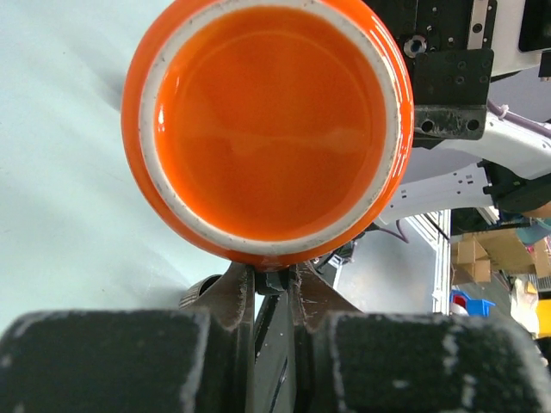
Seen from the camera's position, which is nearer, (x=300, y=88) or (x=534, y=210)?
(x=300, y=88)

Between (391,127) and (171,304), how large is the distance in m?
0.472

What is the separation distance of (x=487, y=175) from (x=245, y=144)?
54.9 centimetres

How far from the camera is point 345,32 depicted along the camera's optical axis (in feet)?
0.286

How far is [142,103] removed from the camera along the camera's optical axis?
0.298ft

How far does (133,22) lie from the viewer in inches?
23.83

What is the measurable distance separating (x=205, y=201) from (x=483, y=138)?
0.411 m

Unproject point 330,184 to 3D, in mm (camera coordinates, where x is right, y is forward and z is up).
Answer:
(16, 104, 8)

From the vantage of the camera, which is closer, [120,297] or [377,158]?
[377,158]

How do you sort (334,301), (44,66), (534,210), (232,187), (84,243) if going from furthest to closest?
1. (534,210)
2. (44,66)
3. (84,243)
4. (232,187)
5. (334,301)

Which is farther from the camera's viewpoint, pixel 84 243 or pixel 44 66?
pixel 44 66

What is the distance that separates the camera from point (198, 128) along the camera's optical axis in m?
0.100

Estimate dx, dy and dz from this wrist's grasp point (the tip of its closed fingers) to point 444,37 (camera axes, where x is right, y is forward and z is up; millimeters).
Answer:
(125, 97, 145)

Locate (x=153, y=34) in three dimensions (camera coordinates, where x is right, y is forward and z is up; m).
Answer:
(-0.034, 0.090, 0.047)

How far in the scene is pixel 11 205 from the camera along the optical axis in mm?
407

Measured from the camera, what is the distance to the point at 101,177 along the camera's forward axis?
0.485 metres

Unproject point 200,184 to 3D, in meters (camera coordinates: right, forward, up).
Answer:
(-0.024, 0.102, 0.008)

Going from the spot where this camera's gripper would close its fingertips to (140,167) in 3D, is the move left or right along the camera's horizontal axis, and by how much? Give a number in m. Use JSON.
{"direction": "left", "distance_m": 0.038}

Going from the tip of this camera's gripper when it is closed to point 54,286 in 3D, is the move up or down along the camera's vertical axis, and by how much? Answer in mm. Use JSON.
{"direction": "down", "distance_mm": 78}

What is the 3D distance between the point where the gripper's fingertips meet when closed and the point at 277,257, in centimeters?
4.6

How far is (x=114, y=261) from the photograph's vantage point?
1.514 ft

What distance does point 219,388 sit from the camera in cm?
4.0

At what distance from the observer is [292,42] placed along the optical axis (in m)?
0.092

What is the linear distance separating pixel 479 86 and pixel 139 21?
60.8 cm

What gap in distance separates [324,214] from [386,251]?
0.844m

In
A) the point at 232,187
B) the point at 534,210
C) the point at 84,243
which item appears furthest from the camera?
the point at 534,210

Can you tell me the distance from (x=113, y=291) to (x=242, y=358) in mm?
461
